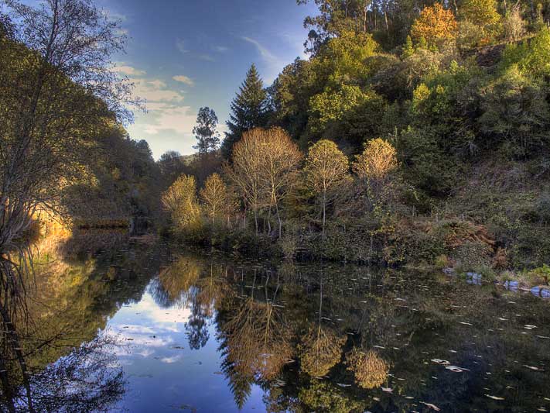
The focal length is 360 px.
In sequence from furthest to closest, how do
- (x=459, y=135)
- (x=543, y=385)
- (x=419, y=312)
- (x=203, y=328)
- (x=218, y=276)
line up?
(x=459, y=135) > (x=218, y=276) > (x=419, y=312) > (x=203, y=328) > (x=543, y=385)

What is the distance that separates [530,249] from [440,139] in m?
10.6

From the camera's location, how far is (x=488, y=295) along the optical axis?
11.8 metres

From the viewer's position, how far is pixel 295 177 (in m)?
23.8

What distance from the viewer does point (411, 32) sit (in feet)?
122

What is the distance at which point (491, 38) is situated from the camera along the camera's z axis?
33392 mm

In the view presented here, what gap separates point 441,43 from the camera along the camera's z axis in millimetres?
34211

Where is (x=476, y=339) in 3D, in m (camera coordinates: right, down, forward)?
(4.02, 2.63, 7.12)

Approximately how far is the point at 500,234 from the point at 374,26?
4410 centimetres

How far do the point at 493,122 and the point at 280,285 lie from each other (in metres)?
17.8

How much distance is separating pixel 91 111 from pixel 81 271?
6.46 m

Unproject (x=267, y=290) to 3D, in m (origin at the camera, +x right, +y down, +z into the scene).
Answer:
(-0.25, 2.76, 11.85)

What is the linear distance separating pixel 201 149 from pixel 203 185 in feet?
48.4

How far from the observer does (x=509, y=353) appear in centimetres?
629

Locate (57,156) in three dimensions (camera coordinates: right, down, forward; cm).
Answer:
(-690, -157, 1168)

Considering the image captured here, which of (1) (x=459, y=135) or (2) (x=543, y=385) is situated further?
(1) (x=459, y=135)

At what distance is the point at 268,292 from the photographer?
1159cm

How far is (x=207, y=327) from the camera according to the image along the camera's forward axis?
7.84m

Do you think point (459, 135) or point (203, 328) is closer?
point (203, 328)

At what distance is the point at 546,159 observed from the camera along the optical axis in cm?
1999

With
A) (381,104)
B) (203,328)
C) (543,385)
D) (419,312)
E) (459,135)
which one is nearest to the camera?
(543,385)

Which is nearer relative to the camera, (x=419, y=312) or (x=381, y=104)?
(x=419, y=312)

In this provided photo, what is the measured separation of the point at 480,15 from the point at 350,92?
1865cm
